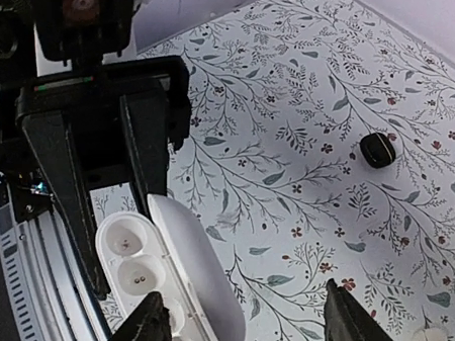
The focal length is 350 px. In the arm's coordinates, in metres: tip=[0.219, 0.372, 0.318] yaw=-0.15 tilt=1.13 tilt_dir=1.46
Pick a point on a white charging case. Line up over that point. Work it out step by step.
White charging case: at (167, 257)
Going straight down, the gripper lands at: (250, 311)
Gap right in the image ~ -0.028 m
Gap up in the image ~ 0.018 m
Image right, in the arm's axes = (cos(yaw), sin(yaw)) = (cos(-0.15), sin(-0.15)) = (0.989, -0.149)
Image up, in the arm's axes = (-sin(yaw), cos(yaw)) = (0.149, 0.989)
Move = gap right * image right + gap up * image up = -0.028 * (0.989, -0.149) + 0.018 * (0.149, 0.989) = (-0.025, 0.022) m
Target = tip + move = (0.219, 0.372) + (-0.025, 0.022) = (0.194, 0.394) m
Length of the move = sqrt((-0.025)**2 + 0.022**2) = 0.033 m
Lined up before the move (within 0.02 m)? 0.033 >= 0.02, so no
